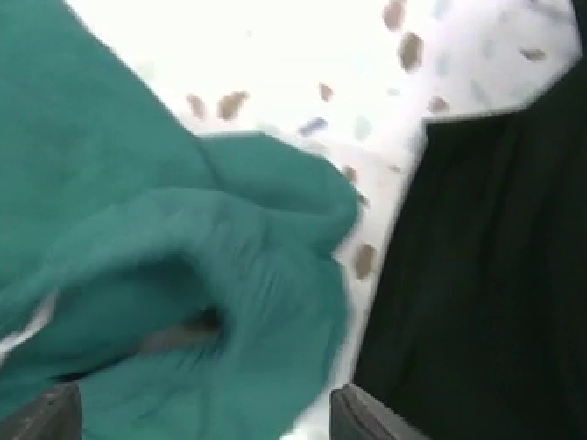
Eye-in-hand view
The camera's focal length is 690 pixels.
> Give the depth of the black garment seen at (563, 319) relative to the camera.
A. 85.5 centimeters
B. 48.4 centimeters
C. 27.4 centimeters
C
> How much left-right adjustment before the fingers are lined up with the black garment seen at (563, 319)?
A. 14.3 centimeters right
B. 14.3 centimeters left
A
